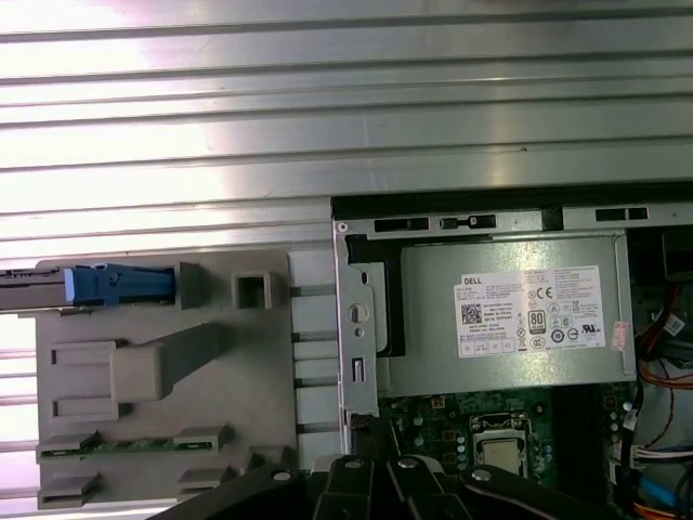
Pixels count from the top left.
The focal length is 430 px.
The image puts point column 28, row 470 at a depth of 363 millimetres.
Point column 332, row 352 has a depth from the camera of 373 millimetres.
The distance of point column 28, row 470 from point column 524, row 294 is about 423 millimetres.
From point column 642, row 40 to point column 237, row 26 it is 372 millimetres.
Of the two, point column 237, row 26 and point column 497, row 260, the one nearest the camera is point column 497, row 260.
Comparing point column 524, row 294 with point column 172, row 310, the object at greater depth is point column 172, row 310.
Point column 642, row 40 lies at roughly 391 millimetres from the camera.
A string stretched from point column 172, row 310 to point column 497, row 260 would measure 271 millimetres.
